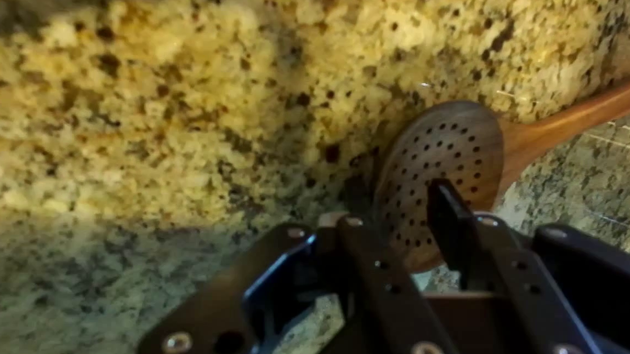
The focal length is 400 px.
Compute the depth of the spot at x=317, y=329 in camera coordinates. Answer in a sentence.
In this image, the depth of the spot at x=317, y=329 is roughly 20.4 cm.
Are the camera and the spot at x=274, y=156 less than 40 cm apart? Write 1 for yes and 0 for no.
1
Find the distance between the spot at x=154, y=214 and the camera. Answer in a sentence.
The camera's distance to the spot at x=154, y=214 comes out to 14.7 cm.
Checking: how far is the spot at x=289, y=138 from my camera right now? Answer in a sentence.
In camera coordinates, the spot at x=289, y=138 has a depth of 15.9 cm.
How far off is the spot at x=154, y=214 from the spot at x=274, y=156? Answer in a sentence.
The spot at x=274, y=156 and the spot at x=154, y=214 are 4.9 cm apart.
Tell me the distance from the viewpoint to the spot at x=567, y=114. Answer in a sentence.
From where the picture was taken, the spot at x=567, y=114 is about 20.9 cm away.
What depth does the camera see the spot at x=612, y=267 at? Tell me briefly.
The spot at x=612, y=267 is at a depth of 10.0 cm.
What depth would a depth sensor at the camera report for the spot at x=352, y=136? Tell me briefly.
The spot at x=352, y=136 sits 17.1 cm from the camera.
